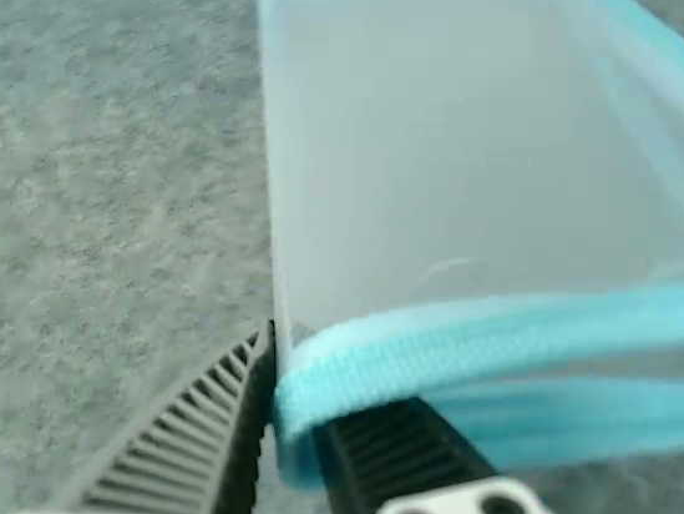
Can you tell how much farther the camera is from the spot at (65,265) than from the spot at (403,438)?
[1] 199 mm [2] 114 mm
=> 2
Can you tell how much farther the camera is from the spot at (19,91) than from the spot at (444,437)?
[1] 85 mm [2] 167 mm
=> 2
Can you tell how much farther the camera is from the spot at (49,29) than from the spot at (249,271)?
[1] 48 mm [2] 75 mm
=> 2
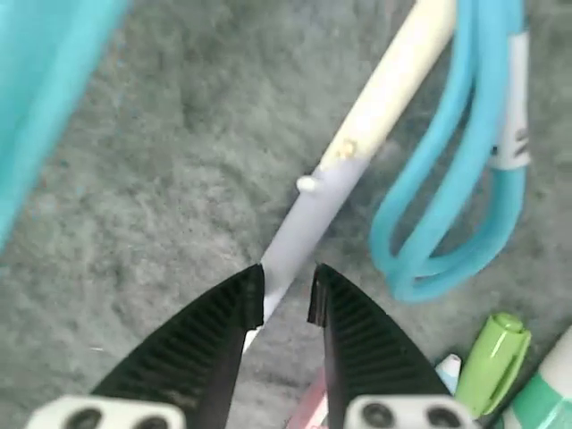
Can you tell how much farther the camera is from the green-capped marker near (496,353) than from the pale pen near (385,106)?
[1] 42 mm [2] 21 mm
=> 2
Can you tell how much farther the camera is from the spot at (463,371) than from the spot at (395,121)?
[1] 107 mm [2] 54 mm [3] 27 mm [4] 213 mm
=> 3
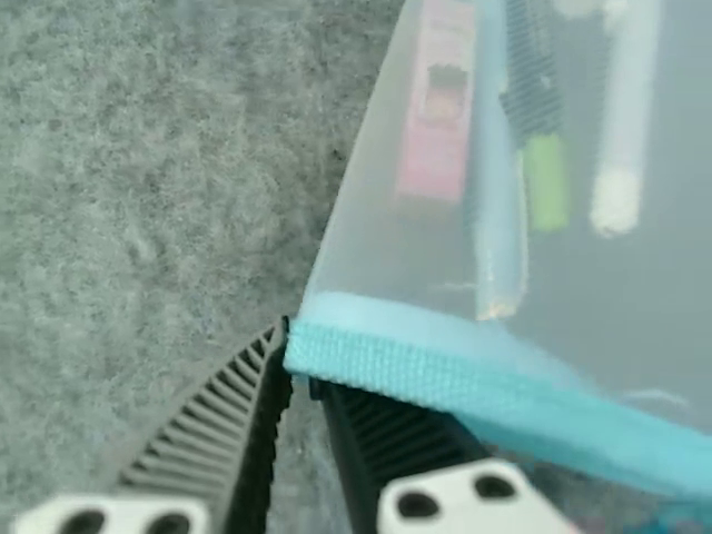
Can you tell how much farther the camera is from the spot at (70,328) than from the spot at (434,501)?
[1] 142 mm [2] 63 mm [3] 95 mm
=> 3
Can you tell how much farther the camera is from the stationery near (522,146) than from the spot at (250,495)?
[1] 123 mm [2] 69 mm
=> 2
